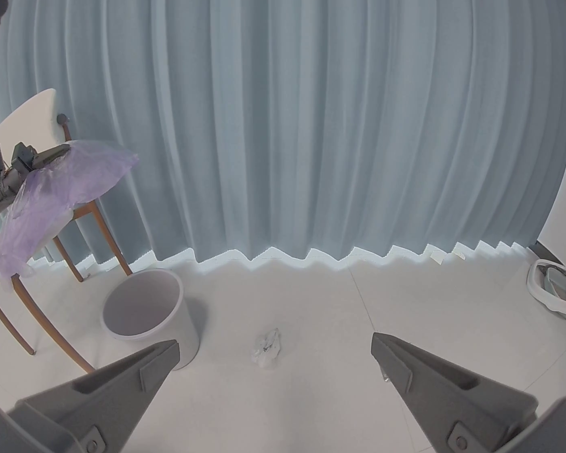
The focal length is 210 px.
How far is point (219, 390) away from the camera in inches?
17.89

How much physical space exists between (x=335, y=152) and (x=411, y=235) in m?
0.532

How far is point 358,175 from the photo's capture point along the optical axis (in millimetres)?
700

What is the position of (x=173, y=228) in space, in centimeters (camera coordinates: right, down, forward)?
(-47.5, 0.4, 84.7)

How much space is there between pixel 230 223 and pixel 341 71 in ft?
2.247

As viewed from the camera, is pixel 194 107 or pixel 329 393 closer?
pixel 329 393

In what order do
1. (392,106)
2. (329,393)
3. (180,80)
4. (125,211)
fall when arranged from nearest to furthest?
(329,393)
(180,80)
(392,106)
(125,211)

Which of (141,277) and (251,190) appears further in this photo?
(251,190)

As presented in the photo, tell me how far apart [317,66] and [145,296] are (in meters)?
0.848

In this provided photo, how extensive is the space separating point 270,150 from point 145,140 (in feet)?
1.490

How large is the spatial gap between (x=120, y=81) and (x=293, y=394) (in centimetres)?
107.3

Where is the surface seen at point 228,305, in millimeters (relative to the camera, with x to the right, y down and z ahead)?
(-196, 285, 713)

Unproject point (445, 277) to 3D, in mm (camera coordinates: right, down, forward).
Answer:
(757, 223, 807)

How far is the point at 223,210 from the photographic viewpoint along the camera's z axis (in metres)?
0.836

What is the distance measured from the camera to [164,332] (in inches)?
15.37

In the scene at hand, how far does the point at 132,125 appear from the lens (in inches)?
22.99

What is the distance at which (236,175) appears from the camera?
2.371 ft

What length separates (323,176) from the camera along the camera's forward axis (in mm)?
747

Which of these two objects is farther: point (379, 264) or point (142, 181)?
point (379, 264)

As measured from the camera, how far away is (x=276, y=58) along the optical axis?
56.2 centimetres

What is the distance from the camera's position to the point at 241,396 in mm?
444

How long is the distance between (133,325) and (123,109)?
69.3 cm

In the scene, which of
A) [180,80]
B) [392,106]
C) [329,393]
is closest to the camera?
[329,393]
